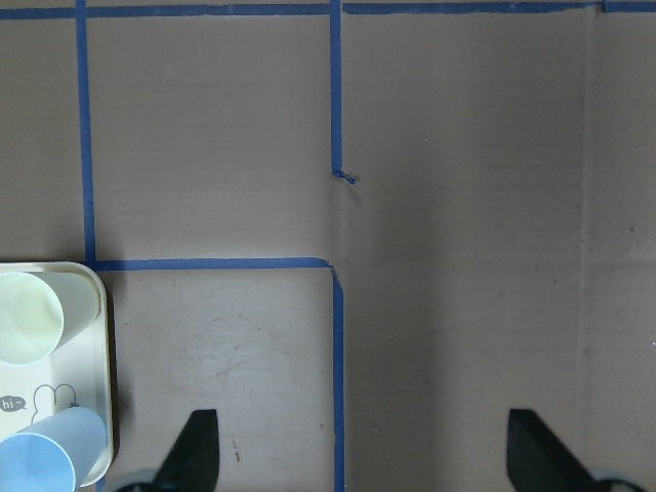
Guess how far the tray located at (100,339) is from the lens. ~0.469 metres
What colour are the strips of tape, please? They are blue.
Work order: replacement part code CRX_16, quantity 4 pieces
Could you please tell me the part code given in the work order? CRX_16
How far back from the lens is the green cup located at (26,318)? ~0.468 metres
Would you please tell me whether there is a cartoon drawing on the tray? Yes, there is.
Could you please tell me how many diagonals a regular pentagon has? A regular pentagon has five diagonals.
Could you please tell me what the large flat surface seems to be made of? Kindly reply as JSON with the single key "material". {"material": "cardboard"}
